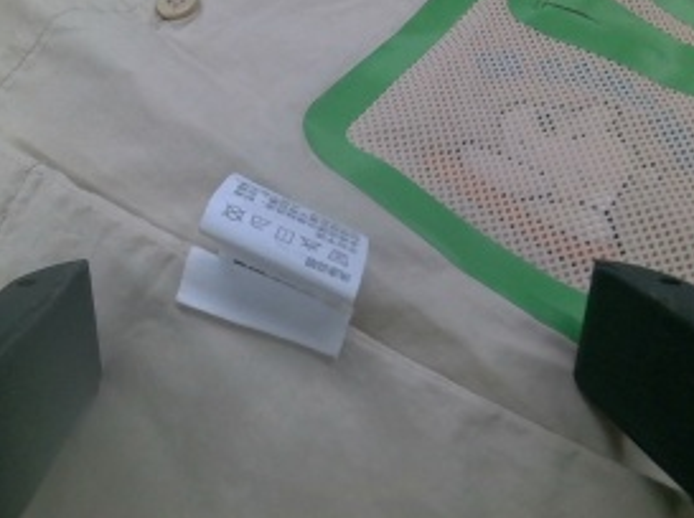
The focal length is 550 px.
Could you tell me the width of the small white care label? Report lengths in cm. Around 2.3 centimeters.
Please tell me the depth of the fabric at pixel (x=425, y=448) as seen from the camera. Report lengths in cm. Around 8.7 centimeters.
